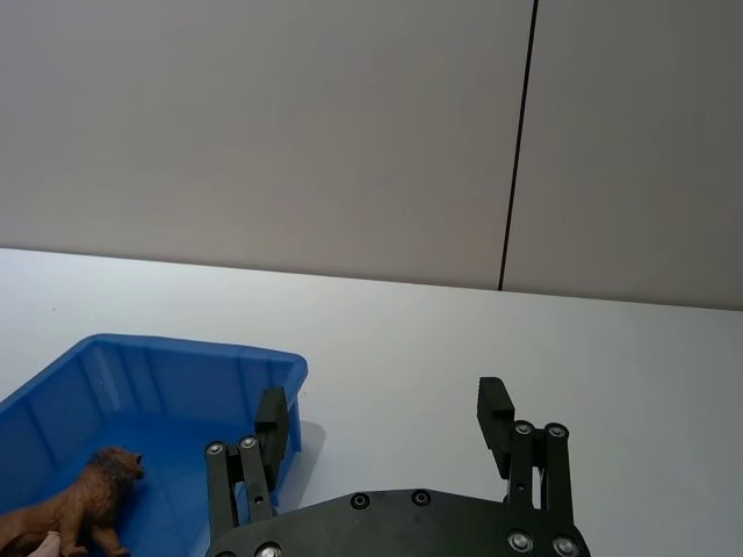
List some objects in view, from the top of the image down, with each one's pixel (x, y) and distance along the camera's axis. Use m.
- blue plastic bin: [163, 400]; 0.360 m
- brown lion figurine: [91, 507]; 0.261 m

